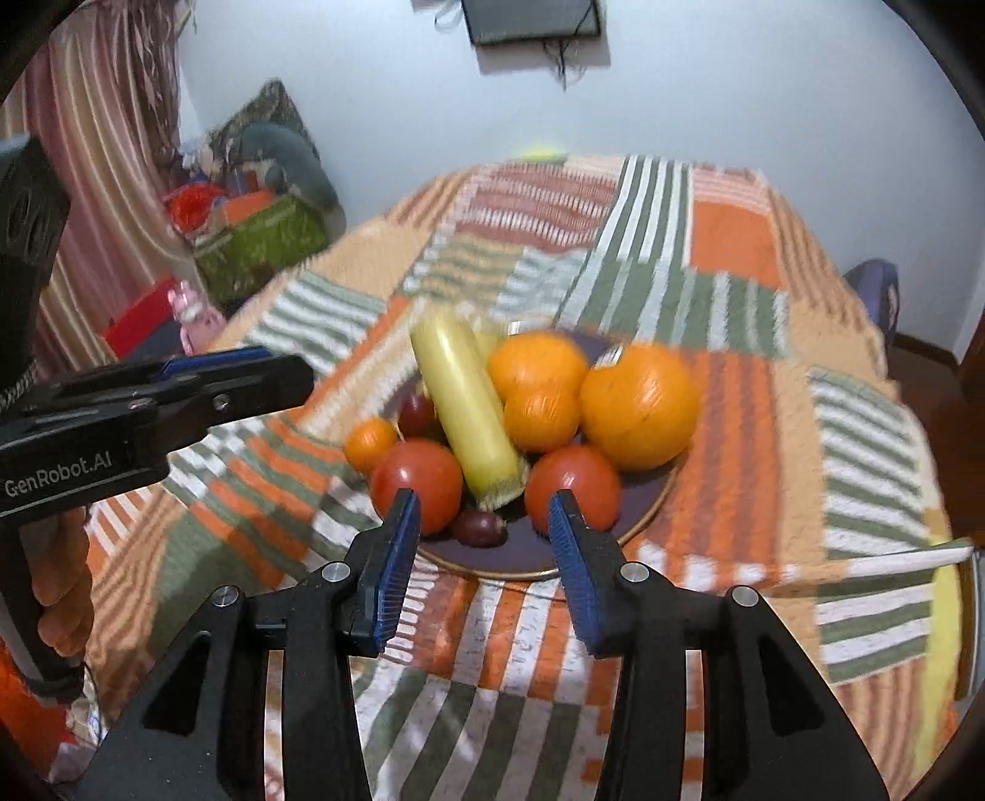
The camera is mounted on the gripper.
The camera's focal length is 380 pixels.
Query: Considering the gripper fingers open to 2.3 centimetres, is the long yellow-green fruit at x=449, y=363 too wide to fit between them?
A: Yes
B: No
Result: A
Query: With respect to the camera, is the fruit plate at x=524, y=557 moved farther or closer when it's brought to the striped patchwork cloth at x=531, y=718?
A: farther
B: closer
Result: B
Query: If the striped patchwork cloth at x=531, y=718 is your reference, is the fruit plate at x=524, y=557 up or down in this image?
A: up
B: down
Result: A
Query: To reach where the striped patchwork cloth at x=531, y=718 sits, must the long yellow-green fruit at x=449, y=363 move closer to the camera or farther from the camera?
A: closer
B: farther
Result: A
